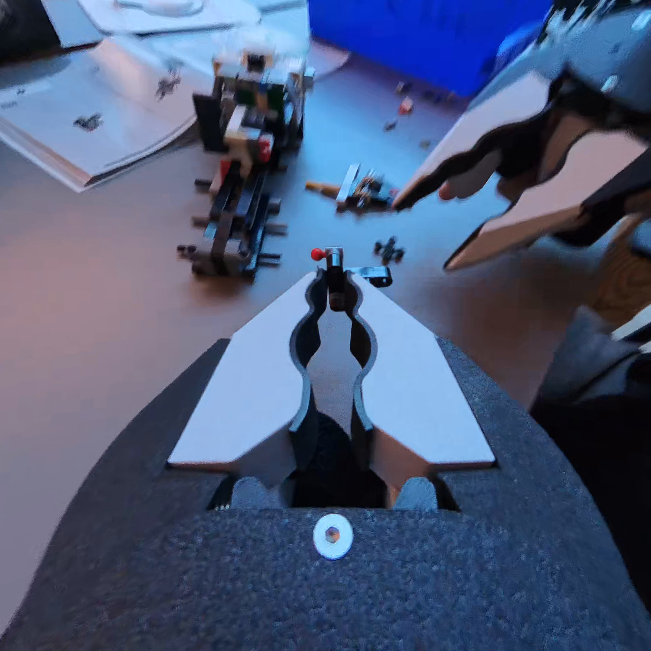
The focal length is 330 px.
From the lens, pixel x=528, y=133 is about 170 mm away.
Pixel x=26, y=31 and pixel x=214, y=220 differ in depth, and the closer of them is pixel x=214, y=220.
The real-world distance between pixel x=26, y=31 and pixel x=566, y=621 is approximately 592 mm.
Measured from the camera, pixel x=566, y=621 is 42 mm away.
Checking pixel x=569, y=330 against pixel x=187, y=127, the farther from the camera turns out to be pixel x=569, y=330.
Pixel x=153, y=534 has a depth from the camera of 56 mm.
